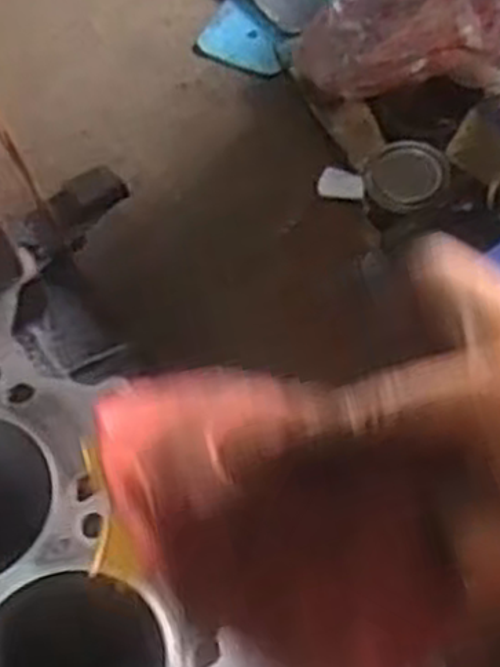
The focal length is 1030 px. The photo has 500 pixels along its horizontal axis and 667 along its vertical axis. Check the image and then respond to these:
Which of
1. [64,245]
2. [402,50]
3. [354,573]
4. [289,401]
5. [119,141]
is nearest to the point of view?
[354,573]

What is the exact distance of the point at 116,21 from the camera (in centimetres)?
113.5

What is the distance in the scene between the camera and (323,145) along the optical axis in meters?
1.02

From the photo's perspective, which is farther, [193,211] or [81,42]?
[81,42]

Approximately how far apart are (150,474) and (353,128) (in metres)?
0.75

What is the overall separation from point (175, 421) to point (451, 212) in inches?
16.82

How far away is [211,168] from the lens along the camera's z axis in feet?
3.36

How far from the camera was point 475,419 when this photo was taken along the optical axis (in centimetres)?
27.0

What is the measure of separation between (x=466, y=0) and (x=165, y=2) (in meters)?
0.37

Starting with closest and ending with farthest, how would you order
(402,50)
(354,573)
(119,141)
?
(354,573)
(402,50)
(119,141)

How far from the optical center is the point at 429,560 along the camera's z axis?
11.43 inches

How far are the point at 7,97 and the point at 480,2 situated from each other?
1.551ft

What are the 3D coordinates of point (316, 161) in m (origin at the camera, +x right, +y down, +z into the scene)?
(0.065, -0.165, 1.011)

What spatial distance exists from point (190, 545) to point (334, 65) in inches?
28.52

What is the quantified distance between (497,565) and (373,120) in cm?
81.0

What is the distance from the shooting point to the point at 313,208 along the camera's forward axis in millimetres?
987

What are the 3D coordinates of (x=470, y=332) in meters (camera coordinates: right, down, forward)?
(0.064, 0.000, 0.296)

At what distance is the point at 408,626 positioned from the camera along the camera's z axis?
286 millimetres

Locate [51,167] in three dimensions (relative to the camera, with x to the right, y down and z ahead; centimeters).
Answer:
(-19.0, -15.8, 102.8)

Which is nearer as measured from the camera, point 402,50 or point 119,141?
point 402,50

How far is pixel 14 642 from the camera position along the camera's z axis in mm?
739

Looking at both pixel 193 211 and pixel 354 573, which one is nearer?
pixel 354 573

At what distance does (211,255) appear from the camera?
0.97 m
